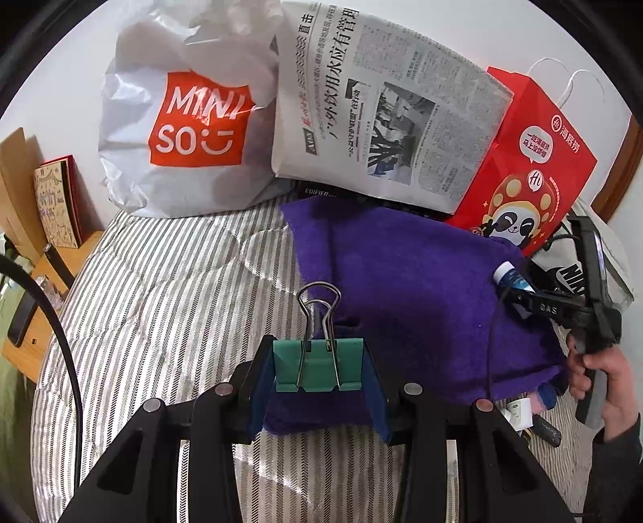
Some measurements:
Estimate the distance from the camera to the purple towel seen at (402, 282).

24.4 cm

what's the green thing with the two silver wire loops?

a binder clip

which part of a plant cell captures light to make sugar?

the chloroplast

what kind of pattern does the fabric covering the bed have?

it has thin dark stripes on a pale background.

In the actual world, the green binder clip seen at (318, 368) is how far from the striped bed cover seen at (161, 302)?

15.0 cm

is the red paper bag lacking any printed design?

no, it has a cartoon character

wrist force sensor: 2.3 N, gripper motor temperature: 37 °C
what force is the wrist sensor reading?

the wrist force sensor reads 2.3 N.

